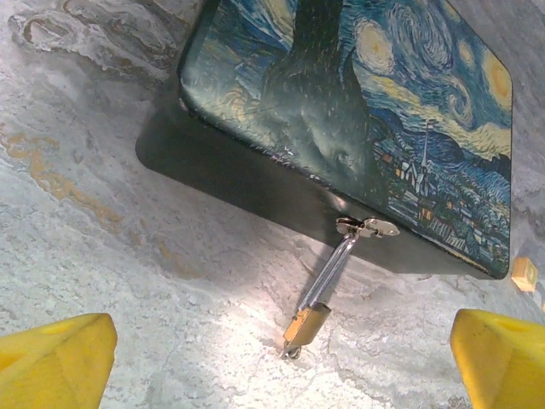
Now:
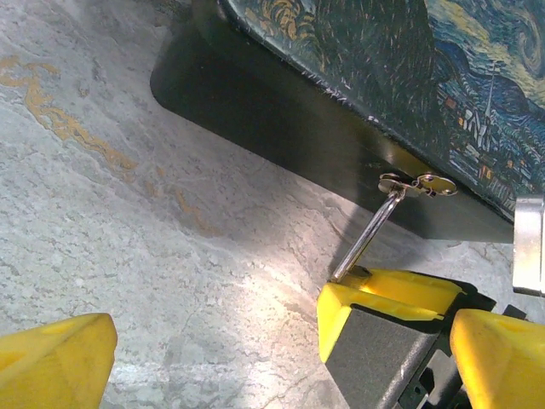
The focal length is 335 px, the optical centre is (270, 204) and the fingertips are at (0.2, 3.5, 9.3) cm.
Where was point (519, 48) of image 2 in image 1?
[449, 107]
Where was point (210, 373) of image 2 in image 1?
[189, 407]
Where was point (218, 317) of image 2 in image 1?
[197, 353]
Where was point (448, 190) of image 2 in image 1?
[392, 231]
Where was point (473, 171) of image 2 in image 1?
[413, 214]
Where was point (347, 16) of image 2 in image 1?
[289, 98]
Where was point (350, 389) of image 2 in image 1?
out of view
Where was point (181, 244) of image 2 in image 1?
[162, 286]
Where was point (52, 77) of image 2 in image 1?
[52, 148]
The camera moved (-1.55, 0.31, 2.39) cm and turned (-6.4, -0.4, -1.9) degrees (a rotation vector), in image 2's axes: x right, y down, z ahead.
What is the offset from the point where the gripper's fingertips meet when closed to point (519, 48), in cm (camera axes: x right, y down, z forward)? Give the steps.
Same point in image 1: (449, 107)
Lens distortion: small
With the camera's turn undone = (449, 107) rotated by (6.4, 0.4, 1.9) degrees = (463, 71)
Parallax in x = 463 - 519 = -56 px
Pixels from centre = 463 - 270 = 193 px
Depth = (focal length * move right - pixels from centre * move ahead) / parallax = (335 * (-1.55) - 193 * 2.39) / (-56) = (-519.25 - 461.27) / (-56) = -980.52 / (-56) = 17.5 cm
Right of the camera ≈ 13.1 cm
Down from the camera ≈ -8.3 cm
From the fingertips = (right, down, depth) - fingertips = (13.1, -8.3, 17.5) - (0.2, 3.5, 9.3) = (12.9, -11.8, 8.2) cm
Between the fingers? no
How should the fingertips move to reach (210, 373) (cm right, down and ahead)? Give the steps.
Same point in image 1: (189, 407)
Lens distortion: small
With the camera's turn undone = (189, 407) rotated by (6.4, 0.4, 1.9) degrees = (190, 356)
Parallax in x = 190 - 210 = -20 px
Pixels from centre = 190 - 270 = -80 px
Depth = (focal length * move right - pixels from centre * move ahead) / parallax = (335 * (-1.55) - (-80) * 2.39) / (-20) = (-519.25 - (-191.2)) / (-20) = -328.05 / (-20) = 16.4 cm
Right of the camera = (x - centre x) * depth / focal length = (210 - 270) * 16.4 / 335 = -2.9 cm
Down from the camera = (y - centre y) * depth / focal length = (373 - 204) * 16.4 / 335 = 8.3 cm
From the fingertips = (right, down, depth) - fingertips = (-2.9, 8.3, 16.4) - (0.2, 3.5, 9.3) = (-3.1, 4.8, 7.1) cm
Between the fingers? no
